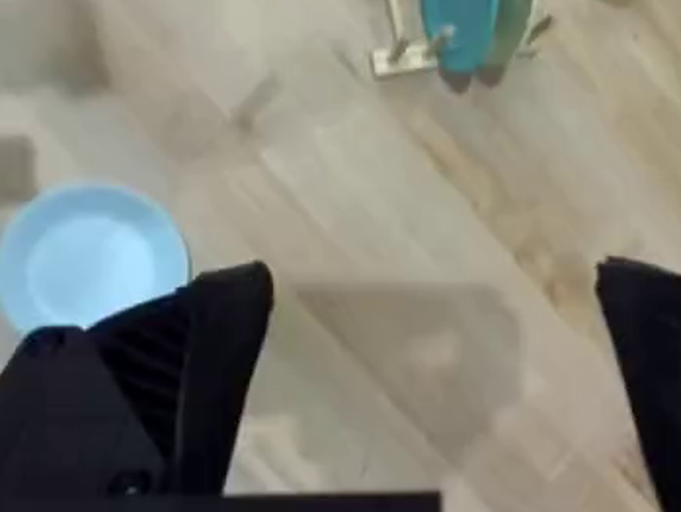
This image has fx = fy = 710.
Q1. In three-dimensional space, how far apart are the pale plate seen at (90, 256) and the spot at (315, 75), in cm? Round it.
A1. roughly 19 centimeters

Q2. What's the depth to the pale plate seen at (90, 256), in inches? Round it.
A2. About 19 inches from the camera.

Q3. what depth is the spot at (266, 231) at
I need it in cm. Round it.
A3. 50 centimeters or so.

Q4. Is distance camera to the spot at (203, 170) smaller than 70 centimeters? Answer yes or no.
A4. yes

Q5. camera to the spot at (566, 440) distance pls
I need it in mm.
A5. Around 523 millimeters.

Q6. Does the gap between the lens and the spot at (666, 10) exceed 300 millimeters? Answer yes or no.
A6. yes

